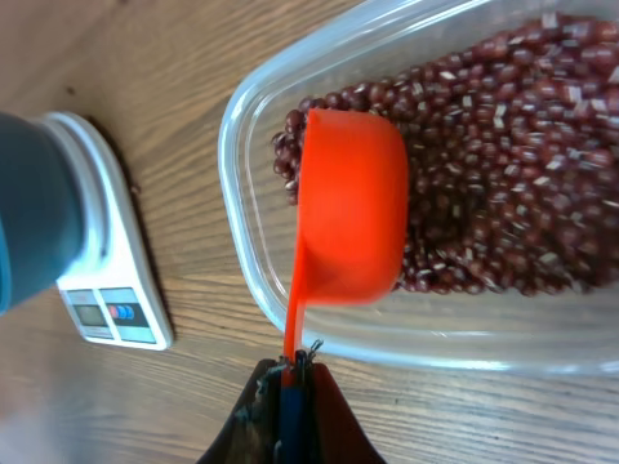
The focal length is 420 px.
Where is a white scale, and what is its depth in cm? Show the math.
Position in the image: (110, 295)
Edges: (55, 113), (126, 346)
Size in pixels = √((126 − 55)² + (346 − 113)²) = 244 px
Physical size ≈ 21.6 cm
Depth = focal length × physical size / size in pixels = 420 × 21.6 / 244 = 37.2 cm
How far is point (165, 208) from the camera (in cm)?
33.1
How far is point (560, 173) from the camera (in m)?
0.139
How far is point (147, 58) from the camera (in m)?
0.302
